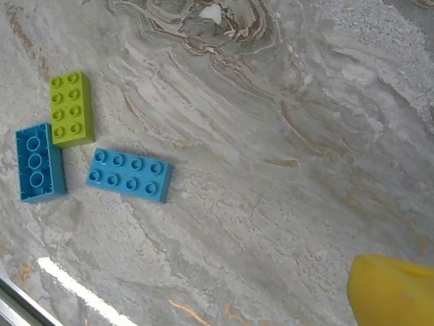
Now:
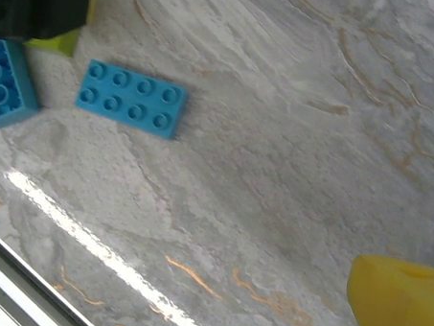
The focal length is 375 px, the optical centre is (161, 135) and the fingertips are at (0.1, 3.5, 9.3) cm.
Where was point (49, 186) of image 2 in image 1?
[71, 252]
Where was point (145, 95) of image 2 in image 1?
[138, 170]
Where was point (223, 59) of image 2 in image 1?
[196, 136]
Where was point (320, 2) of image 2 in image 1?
[263, 84]
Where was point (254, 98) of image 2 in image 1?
[223, 162]
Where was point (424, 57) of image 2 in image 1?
[348, 114]
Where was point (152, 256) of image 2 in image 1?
[158, 301]
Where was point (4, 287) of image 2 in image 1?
out of view
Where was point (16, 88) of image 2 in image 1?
[50, 174]
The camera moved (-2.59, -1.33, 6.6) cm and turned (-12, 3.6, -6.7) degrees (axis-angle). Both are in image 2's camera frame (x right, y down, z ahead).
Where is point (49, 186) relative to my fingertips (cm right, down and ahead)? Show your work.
In image 1: (71, 252)
Lens distortion: small
Without the rotation = (71, 252) rotated by (12, -3.6, 6.7) degrees = (41, 159)
Parallax in y = 159 - 186 = -27 px
Pixels from centre = 159 - 135 = 24 px
Depth = (focal length * move down - pixels from centre * move ahead) / parallax = (375 * (-1.33) - 24 * 6.6) / (-27) = (-498.75 - 158.4) / (-27) = -657.15 / (-27) = 24.3 cm
Right of the camera = (x - centre x) * depth / focal length = (49 - 161) * 24.3 / 375 = -7.3 cm
Down from the camera = (y - centre y) * depth / focal length = (186 - 135) * 24.3 / 375 = 3.3 cm
Offset = (right, down, depth) - fingertips = (-7.3, 3.3, 24.3) - (0.1, 3.5, 9.3) = (-7.4, -0.2, 15.0) cm
Is that point where the fingertips would close? no
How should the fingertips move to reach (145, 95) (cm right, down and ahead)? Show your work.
In image 1: (138, 170)
Lens distortion: small
Without the rotation = (138, 170) rotated by (12, -3.6, 6.7) degrees = (115, 87)
Parallax in x = 115 - 145 = -30 px
Pixels from centre = 115 - 161 = -46 px
Depth = (focal length * move right - pixels from centre * move ahead) / parallax = (375 * (-2.59) - (-46) * 6.6) / (-30) = (-971.25 - (-303.6)) / (-30) = -667.65 / (-30) = 22.3 cm
Right of the camera = (x - centre x) * depth / focal length = (145 - 161) * 22.3 / 375 = -1.0 cm
Down from the camera = (y - centre y) * depth / focal length = (95 - 135) * 22.3 / 375 = -2.4 cm
Offset = (right, down, depth) - fingertips = (-1.0, -2.4, 22.3) - (0.1, 3.5, 9.3) = (-1.1, -5.9, 13.0) cm
Is that point where the fingertips would close? no
